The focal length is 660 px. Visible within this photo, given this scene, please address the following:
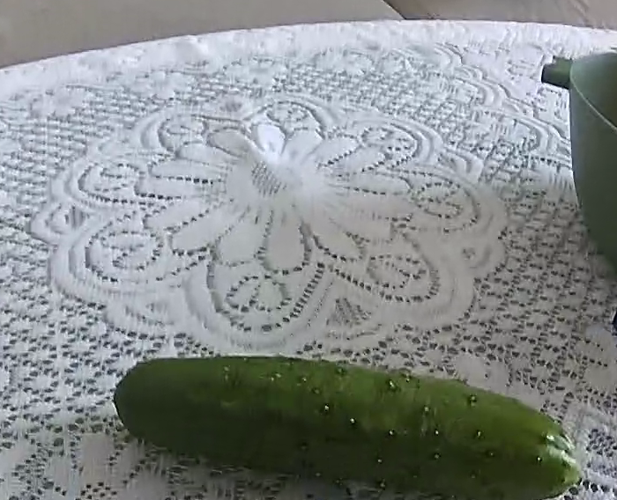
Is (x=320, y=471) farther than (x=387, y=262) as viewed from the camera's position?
No

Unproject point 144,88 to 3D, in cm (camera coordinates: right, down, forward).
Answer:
(-12.0, -12.6, 48.5)

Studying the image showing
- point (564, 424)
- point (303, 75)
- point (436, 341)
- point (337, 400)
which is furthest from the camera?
point (303, 75)

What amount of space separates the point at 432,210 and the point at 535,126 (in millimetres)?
159

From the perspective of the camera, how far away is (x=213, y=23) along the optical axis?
2.088 ft

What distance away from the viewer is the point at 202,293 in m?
0.293

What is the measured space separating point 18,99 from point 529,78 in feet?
1.390

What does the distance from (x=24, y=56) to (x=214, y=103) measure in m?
0.252

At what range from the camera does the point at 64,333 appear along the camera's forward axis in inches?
10.63

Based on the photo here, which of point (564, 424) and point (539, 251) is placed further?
point (539, 251)

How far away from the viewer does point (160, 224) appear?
1.100 ft

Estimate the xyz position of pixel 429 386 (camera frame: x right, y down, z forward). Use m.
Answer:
(0.040, 0.042, 0.206)

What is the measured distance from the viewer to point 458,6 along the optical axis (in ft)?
2.467

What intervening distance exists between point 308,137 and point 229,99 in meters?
0.082

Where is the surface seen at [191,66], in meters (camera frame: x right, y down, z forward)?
(-0.090, -0.153, 0.522)

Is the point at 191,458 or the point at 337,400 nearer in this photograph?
the point at 337,400

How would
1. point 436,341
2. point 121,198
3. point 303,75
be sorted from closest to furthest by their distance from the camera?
point 436,341 < point 121,198 < point 303,75

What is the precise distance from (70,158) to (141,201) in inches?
3.06

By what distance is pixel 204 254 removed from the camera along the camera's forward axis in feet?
1.038

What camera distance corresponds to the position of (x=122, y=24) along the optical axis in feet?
2.076

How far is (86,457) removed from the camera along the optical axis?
0.218m

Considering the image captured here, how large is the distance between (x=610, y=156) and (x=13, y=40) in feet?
1.885

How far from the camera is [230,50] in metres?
0.552
